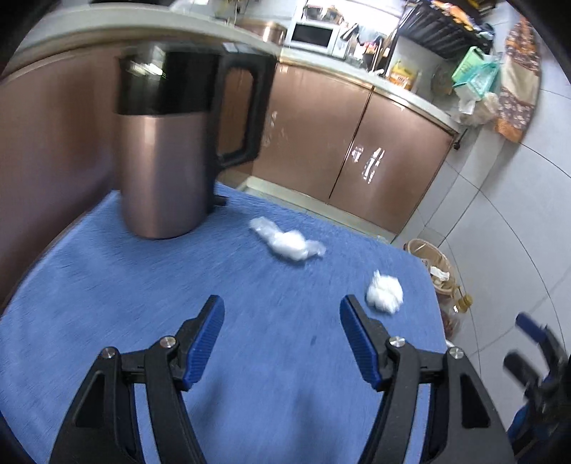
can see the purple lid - 0
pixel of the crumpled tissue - column 384, row 292
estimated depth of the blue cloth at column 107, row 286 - 0.19 m
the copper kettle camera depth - 0.22 m
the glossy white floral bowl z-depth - glossy white floral bowl not found
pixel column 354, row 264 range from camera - 0.32 m
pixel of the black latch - no black latch in view
